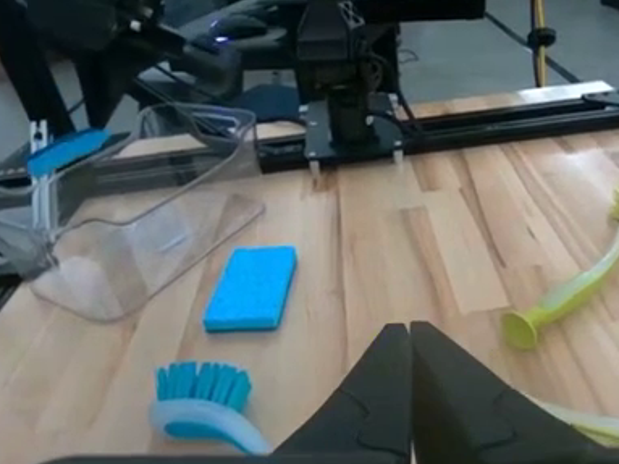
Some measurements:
For this image, is the camera closer to pixel (282,62) or not, when compared with pixel (561,177)?
Answer: No.
Between pixel (212,188) and pixel (501,47), what's closest to the camera?
Answer: Pixel (212,188).
Depth estimate for pixel (412,296), please.
Answer: 43.9cm.
In three-dimensional space, how far apart are pixel (212,188) and pixel (501,47)?
Answer: 381.8cm.
Let me know the depth of pixel (147,81).
Answer: 65.4cm.
Estimate the camera's range to pixel (519,7).
Answer: 451.2cm.
